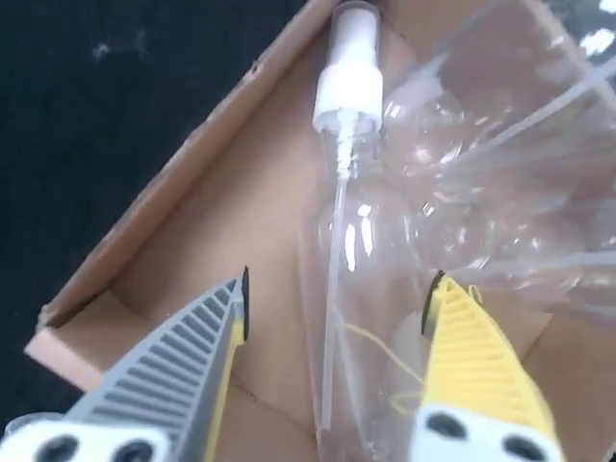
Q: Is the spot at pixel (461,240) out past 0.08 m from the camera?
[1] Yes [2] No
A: 1
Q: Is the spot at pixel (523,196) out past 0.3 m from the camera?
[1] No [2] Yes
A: 1
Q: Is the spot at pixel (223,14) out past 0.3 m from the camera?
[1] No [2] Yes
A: 1
